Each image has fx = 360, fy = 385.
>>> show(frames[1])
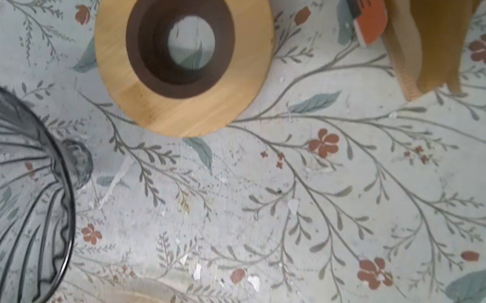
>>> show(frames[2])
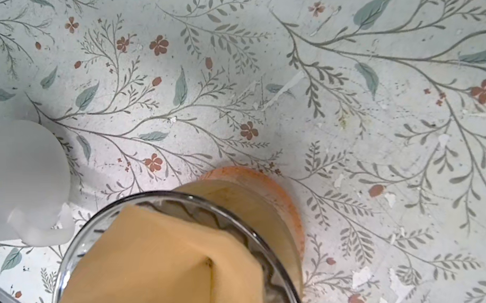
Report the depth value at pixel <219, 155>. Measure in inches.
About 11.7 inches from the camera.

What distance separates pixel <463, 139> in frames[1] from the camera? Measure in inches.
Approximately 7.9 inches.

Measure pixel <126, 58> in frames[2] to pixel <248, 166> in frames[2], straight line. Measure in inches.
Somewhere around 5.6 inches.

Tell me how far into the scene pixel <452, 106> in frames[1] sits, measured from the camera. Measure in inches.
Roughly 7.8 inches.

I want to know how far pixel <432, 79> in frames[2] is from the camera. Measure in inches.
10.3 inches.

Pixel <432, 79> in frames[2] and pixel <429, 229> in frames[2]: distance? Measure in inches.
I get 3.9 inches.

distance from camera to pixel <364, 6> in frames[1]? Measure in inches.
6.9 inches.

